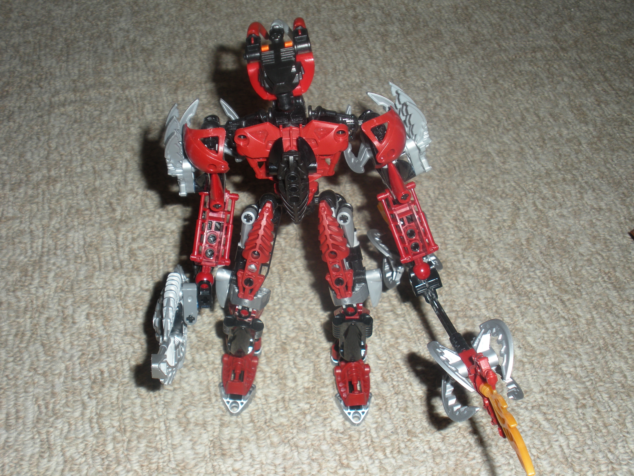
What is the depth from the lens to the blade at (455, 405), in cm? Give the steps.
Edge pixels: (442, 377), (476, 412)
Actual size across the line of sight ≈ 2.7 cm
Size in pixels = √((476 - 442)² + (412 - 377)²) = 49 px
Focal length ≈ 800 px
Depth = focal length × actual size / size in pixels = 800 × 2.7 / 49 = 44.1 cm
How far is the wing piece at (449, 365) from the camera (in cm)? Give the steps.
Edge pixels: (428, 343), (475, 390)
Actual size across the line of sight ≈ 3.6 cm
Size in pixels = √((475 - 428)² + (390 - 343)²) = 66 px
Depth = focal length × actual size / size in pixels = 800 × 3.6 / 66 = 43.6 cm
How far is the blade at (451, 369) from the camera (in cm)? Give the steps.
Edge pixels: (428, 343), (475, 390)
Actual size across the line of sight ≈ 3.6 cm
Size in pixels = √((475 - 428)² + (390 - 343)²) = 66 px
Depth = focal length × actual size / size in pixels = 800 × 3.6 / 66 = 43.6 cm
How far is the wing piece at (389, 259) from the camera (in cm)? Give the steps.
Edge pixels: (373, 229), (393, 287)
Actual size across the line of sight ≈ 3.9 cm
Size in pixels = √((393 - 373)² + (287 - 229)²) = 61 px
Depth = focal length × actual size / size in pixels = 800 × 3.9 / 61 = 51.1 cm
